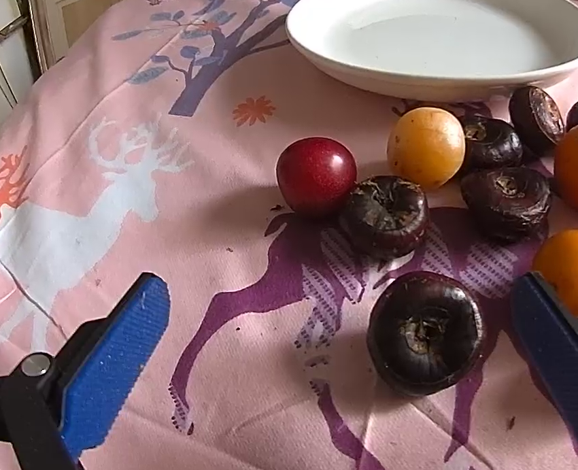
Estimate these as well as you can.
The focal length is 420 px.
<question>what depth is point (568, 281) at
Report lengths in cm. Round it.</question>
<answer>13 centimetres.</answer>
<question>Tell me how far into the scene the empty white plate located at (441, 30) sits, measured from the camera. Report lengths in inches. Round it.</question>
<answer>12 inches.</answer>
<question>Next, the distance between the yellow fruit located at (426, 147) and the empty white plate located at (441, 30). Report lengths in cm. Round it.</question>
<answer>20 centimetres.</answer>
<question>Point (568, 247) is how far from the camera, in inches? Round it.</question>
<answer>5 inches.</answer>
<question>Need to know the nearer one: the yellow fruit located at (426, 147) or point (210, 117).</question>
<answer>The yellow fruit located at (426, 147).</answer>
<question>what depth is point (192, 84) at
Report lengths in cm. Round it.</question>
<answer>33 centimetres.</answer>
